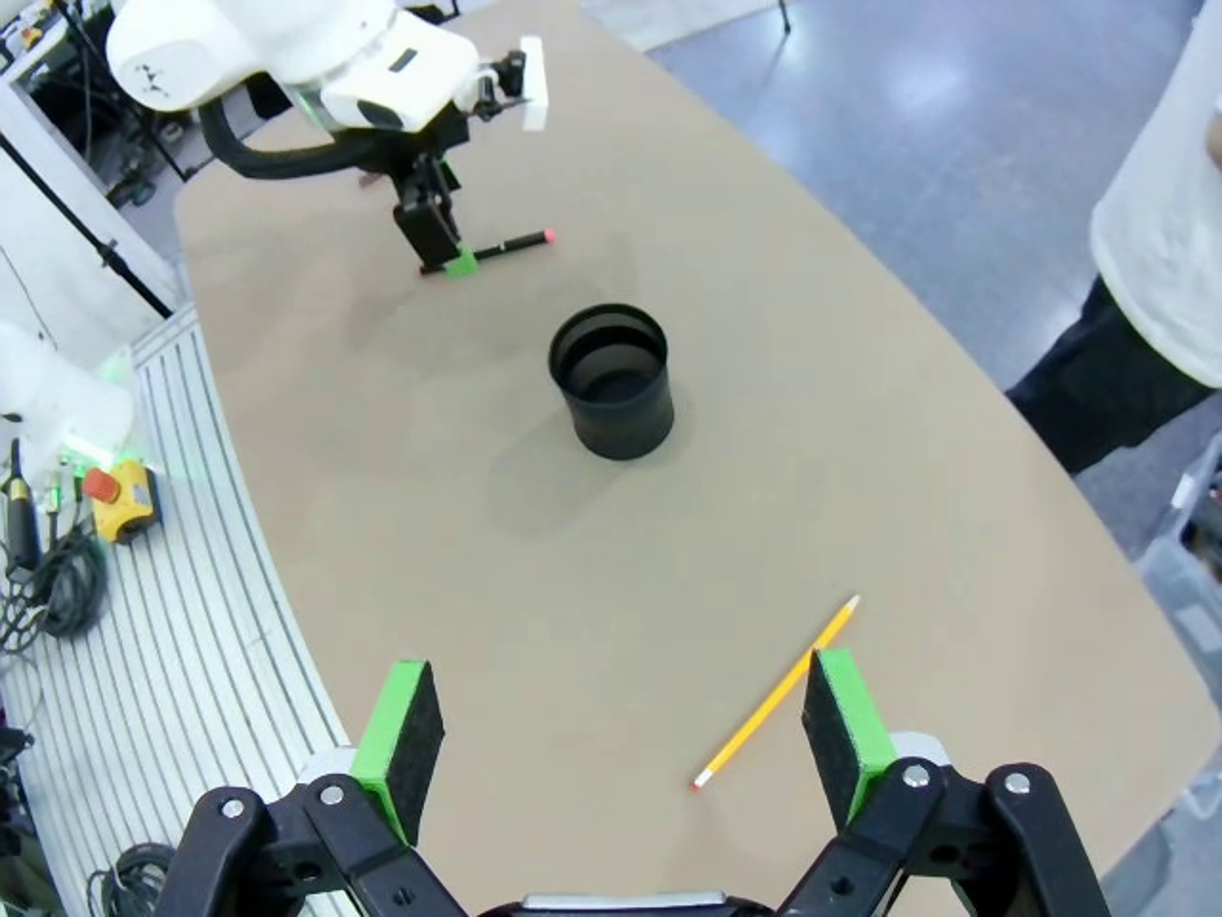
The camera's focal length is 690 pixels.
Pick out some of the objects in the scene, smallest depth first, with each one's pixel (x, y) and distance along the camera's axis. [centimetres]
1. black cup: [608, 362]; 53.4 cm
2. yellow emergency stop box: [125, 499]; 70.0 cm
3. clear plastic bin: [1182, 585]; 113.4 cm

